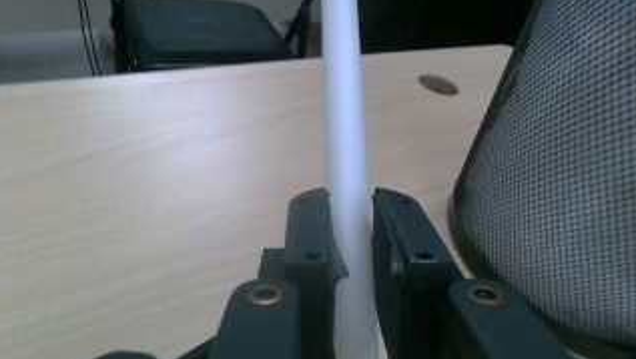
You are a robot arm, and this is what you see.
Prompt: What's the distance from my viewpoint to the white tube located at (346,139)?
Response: 114 mm.

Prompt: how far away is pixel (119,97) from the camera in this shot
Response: 362 mm.

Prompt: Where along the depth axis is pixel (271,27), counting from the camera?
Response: 1219 mm.

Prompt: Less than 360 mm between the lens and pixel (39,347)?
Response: Yes.

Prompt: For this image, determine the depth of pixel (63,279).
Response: 221 mm.

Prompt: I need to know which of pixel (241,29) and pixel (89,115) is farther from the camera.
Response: Pixel (241,29).

